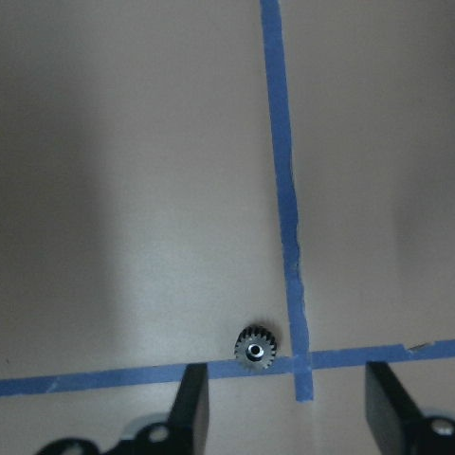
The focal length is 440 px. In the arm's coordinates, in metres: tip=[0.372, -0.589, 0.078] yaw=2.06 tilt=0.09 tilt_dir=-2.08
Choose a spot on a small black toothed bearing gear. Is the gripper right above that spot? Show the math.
Small black toothed bearing gear: at (256, 343)
Where the gripper would land: (283, 330)
Error right in the image: about -0.014 m
Error up in the image: about -0.005 m
Image right, in the arm's axes = (cos(yaw), sin(yaw)) = (cos(2.06), sin(2.06)) = (-0.470, 0.883)
Image up, in the arm's axes = (-sin(yaw), cos(yaw)) = (-0.883, -0.470)
Move = error right * image right + error up * image up = -0.014 * (-0.470, 0.883) + (-0.005) * (-0.883, -0.470) = (0.011, -0.010) m
Target = tip + move = (0.372, -0.589) + (0.011, -0.010) = (0.383, -0.599) m
Distance to move = sqrt(0.011^2 + (-0.010)^2) = 0.015 m
Lined up (within 0.02 m)? 0.015 < 0.02, so yes
